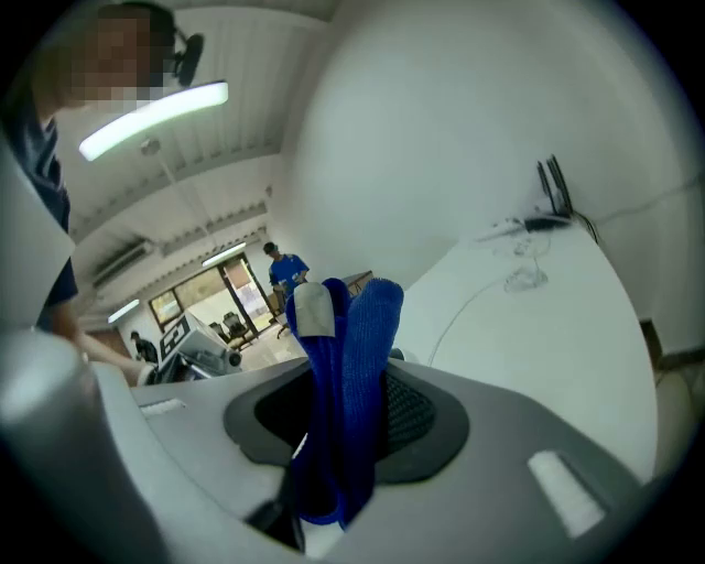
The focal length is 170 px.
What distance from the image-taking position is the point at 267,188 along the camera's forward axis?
2.647 meters

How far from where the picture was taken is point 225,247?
3734 millimetres

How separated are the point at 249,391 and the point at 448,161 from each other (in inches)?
42.26

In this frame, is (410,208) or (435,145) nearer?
(435,145)

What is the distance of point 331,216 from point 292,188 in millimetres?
854

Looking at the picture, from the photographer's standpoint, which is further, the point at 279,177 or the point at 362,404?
the point at 279,177

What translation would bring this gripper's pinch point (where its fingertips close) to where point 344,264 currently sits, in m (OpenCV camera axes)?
(-0.075, -0.196, 1.817)

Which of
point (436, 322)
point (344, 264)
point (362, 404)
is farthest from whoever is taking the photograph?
point (344, 264)

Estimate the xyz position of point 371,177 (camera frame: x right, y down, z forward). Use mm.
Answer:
(150, -725, 1104)

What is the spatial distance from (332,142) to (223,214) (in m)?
2.673

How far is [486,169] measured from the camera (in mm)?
583

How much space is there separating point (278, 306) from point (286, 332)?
2.378 ft

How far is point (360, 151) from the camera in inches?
40.92

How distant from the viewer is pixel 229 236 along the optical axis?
344.6 cm

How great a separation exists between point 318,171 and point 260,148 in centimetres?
104.9

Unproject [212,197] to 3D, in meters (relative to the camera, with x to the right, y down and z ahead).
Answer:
(-2.145, -1.227, 1.972)

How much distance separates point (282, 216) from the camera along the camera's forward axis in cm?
269.2

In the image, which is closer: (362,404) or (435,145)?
(362,404)

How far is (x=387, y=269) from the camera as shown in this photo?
1443mm

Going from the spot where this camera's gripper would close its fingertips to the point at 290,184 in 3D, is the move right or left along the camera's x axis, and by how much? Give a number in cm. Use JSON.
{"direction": "left", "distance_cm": 81.2}

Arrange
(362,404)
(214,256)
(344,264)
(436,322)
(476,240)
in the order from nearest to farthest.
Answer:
(362,404), (436,322), (476,240), (344,264), (214,256)

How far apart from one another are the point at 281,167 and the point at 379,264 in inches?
75.33

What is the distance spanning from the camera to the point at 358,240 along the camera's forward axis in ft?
5.084

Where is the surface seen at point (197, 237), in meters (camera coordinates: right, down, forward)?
(-2.970, -0.771, 2.492)

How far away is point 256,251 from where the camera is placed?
164.77 inches

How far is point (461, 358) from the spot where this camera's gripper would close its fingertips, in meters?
0.225

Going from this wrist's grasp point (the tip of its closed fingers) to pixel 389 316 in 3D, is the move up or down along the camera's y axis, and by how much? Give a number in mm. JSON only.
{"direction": "up", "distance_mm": 30}
